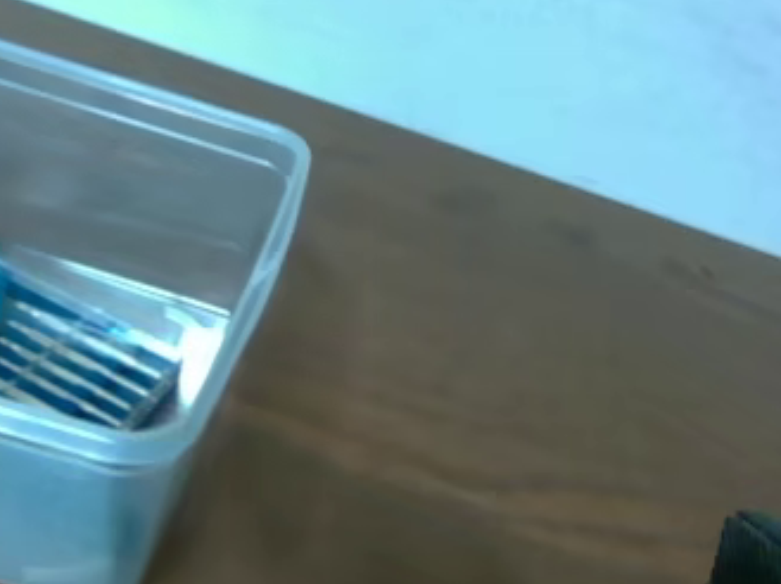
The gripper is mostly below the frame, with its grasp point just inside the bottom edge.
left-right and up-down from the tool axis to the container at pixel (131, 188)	left: 9 cm, then down: 3 cm
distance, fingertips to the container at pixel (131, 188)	27 cm
